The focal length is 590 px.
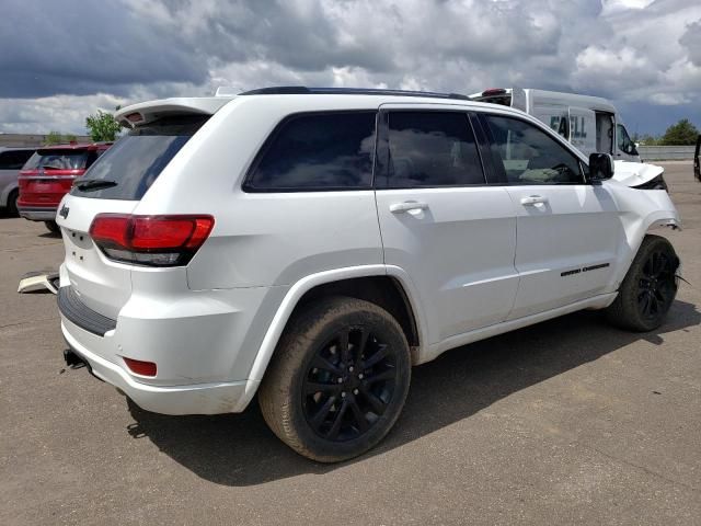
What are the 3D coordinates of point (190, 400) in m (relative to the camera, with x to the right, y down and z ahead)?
(-0.72, 0.61, 2.63)

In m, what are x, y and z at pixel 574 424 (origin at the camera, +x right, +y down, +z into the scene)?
(1.30, 0.93, 3.41)

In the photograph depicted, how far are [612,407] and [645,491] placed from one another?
0.92 m

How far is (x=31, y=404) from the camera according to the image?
3.73 meters

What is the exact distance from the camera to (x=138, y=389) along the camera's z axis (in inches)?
102

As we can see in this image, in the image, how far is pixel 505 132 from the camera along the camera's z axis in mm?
3889

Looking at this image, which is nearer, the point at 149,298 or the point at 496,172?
the point at 149,298

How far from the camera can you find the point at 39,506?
8.84 feet

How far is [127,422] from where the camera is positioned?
3496 millimetres

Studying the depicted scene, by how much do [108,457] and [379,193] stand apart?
1993 mm

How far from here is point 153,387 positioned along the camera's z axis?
2568 mm

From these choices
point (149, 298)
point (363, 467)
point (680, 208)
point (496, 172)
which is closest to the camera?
point (149, 298)

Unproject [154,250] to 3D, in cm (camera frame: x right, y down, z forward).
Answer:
(-82, -5, 248)

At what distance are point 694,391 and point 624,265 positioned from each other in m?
1.13

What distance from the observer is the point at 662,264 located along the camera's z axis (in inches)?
197

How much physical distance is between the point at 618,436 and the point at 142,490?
252cm

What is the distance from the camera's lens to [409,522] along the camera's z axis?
256cm

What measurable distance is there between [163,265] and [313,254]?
2.24ft

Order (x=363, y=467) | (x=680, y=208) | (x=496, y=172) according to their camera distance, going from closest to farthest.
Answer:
(x=363, y=467) → (x=496, y=172) → (x=680, y=208)

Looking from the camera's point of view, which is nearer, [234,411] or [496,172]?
[234,411]

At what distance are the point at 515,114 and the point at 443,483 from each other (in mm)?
2458

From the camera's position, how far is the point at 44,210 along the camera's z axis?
420 inches

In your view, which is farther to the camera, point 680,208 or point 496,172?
point 680,208
